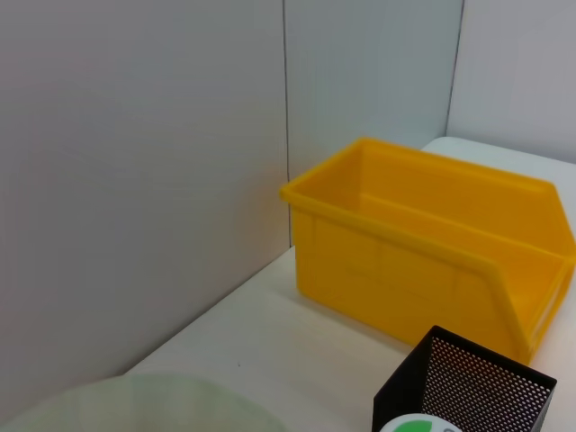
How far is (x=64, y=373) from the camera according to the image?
0.406 meters

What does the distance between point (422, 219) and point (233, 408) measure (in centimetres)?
27.5

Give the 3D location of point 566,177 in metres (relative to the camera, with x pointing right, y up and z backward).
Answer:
(0.371, 0.053, -0.724)

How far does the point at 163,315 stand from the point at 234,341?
6.6cm

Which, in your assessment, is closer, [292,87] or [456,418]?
[456,418]

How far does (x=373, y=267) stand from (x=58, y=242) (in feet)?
0.782

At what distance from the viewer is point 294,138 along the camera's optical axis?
0.543 meters

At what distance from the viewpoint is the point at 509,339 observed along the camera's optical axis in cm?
39.4

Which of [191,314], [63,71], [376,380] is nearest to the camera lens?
[63,71]

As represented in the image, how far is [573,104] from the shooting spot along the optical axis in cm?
74.9

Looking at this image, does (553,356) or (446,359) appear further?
(553,356)

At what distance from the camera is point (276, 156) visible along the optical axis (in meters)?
0.528

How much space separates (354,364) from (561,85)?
1.719ft

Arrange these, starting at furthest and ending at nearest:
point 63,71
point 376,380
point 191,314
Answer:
point 191,314
point 376,380
point 63,71

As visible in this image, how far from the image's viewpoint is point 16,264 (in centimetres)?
34.7

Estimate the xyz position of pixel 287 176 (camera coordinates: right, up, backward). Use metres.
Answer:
(0.005, 0.042, -0.555)

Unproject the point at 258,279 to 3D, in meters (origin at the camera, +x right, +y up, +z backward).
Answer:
(-0.024, -0.062, -0.557)

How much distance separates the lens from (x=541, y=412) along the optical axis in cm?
28.3

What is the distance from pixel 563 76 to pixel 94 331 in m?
0.669

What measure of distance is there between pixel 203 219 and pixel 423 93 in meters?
0.426

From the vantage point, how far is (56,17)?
31.8 centimetres

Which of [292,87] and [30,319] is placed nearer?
[30,319]

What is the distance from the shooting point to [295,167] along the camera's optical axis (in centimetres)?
55.9
